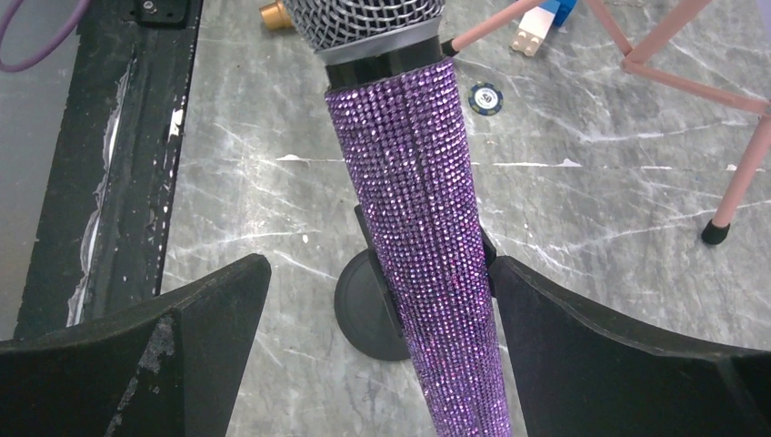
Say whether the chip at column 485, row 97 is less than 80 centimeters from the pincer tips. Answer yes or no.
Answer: yes
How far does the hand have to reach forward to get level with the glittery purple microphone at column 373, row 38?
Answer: The glittery purple microphone at column 373, row 38: 2.0 centimeters.
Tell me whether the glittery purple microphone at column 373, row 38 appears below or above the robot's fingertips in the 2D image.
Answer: The glittery purple microphone at column 373, row 38 appears above the robot's fingertips in the 2D image.
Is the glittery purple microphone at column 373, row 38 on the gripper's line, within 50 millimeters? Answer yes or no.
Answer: no
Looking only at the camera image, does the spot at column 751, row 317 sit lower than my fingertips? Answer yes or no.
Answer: Yes.
